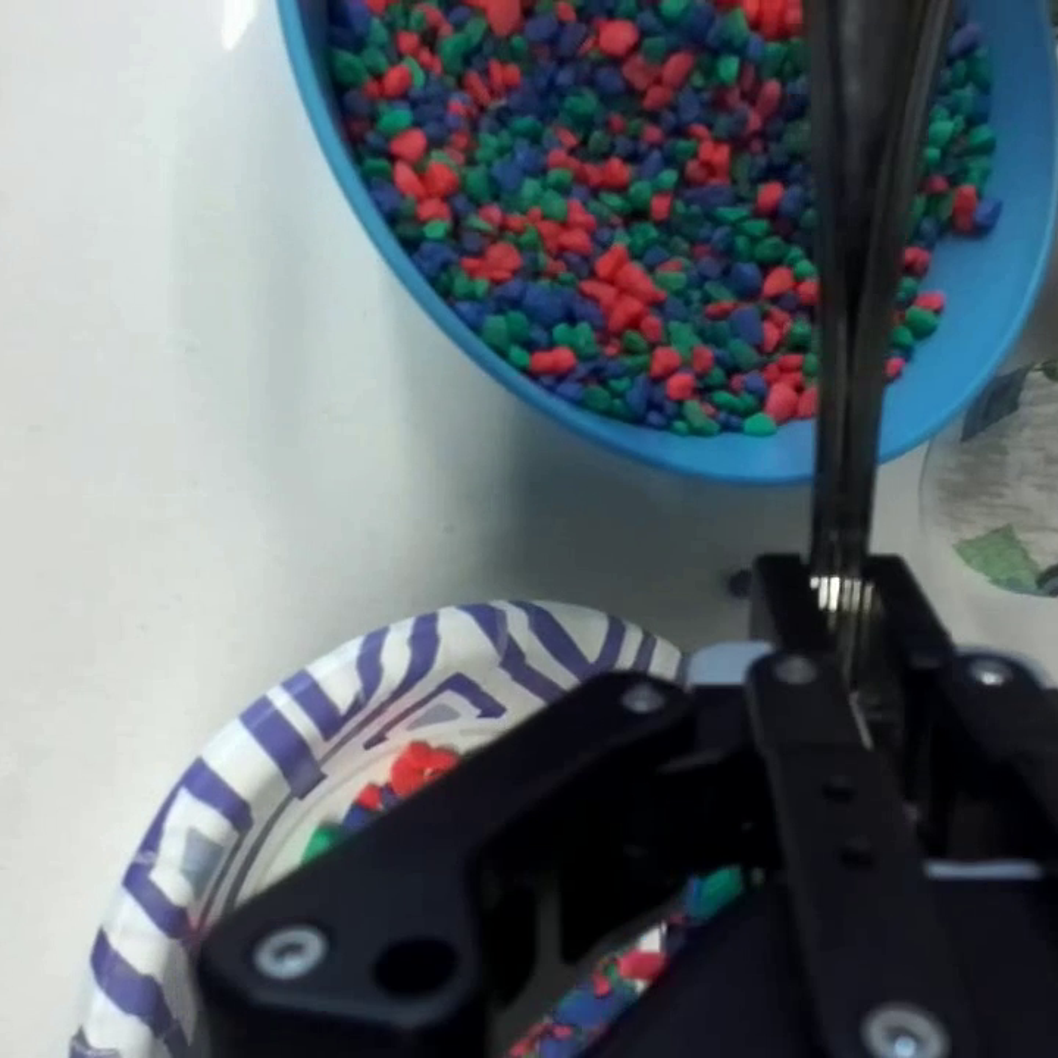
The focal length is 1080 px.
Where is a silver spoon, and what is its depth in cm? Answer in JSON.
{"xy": [858, 296], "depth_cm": 15.0}
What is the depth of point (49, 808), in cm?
20.3
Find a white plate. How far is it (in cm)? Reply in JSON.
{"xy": [175, 866], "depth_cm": 18.0}
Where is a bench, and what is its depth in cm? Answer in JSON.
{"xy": [52, 484], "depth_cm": 20.6}
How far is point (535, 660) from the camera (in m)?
0.21
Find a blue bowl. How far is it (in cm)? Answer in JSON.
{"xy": [974, 318], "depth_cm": 24.1}
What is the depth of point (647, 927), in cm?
12.1
